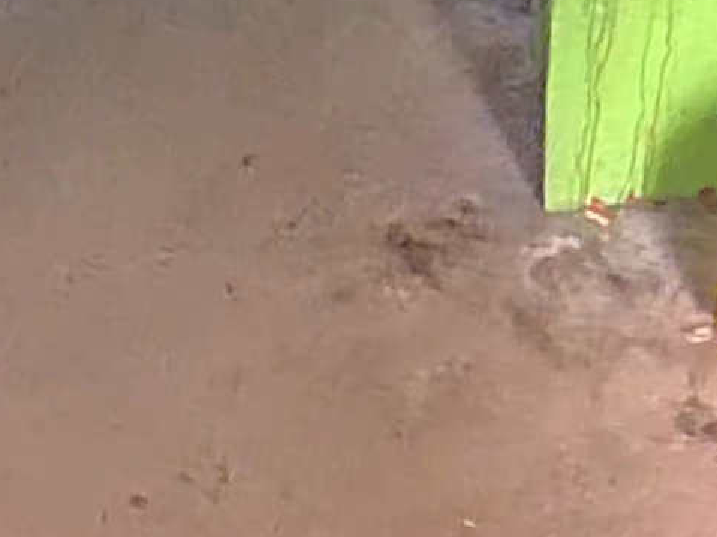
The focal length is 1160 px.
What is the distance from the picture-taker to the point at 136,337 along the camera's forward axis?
1.59 m

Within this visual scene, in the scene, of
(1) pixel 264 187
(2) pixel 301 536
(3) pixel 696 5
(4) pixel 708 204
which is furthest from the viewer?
(1) pixel 264 187

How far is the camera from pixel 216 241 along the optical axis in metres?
1.72

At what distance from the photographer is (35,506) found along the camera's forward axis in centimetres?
145.7

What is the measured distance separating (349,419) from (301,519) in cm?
16.0

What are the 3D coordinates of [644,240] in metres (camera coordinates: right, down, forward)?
(0.419, -0.042, 1.703)

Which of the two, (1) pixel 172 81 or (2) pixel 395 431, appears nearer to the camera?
(2) pixel 395 431

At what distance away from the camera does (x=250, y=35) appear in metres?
1.95

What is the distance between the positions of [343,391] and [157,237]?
1.373ft

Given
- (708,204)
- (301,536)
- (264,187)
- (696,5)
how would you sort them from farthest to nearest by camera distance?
(264,187) → (708,204) → (696,5) → (301,536)

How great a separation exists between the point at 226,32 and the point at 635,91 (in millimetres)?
708

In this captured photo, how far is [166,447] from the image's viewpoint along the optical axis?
4.840 feet

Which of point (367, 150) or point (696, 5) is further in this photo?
point (367, 150)

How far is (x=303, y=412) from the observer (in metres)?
1.50

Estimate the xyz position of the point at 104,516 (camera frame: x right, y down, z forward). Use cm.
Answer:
(-31.6, 30.8, 145.6)

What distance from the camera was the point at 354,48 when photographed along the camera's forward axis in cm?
199.8

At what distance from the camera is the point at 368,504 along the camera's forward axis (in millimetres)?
1412

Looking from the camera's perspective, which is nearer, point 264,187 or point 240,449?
point 240,449

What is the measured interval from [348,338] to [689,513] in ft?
1.60

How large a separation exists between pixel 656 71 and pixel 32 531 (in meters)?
1.02

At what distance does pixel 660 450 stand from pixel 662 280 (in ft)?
0.89

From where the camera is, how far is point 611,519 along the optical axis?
1414mm

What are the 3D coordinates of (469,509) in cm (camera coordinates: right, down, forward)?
(13.4, 29.2, 142.3)
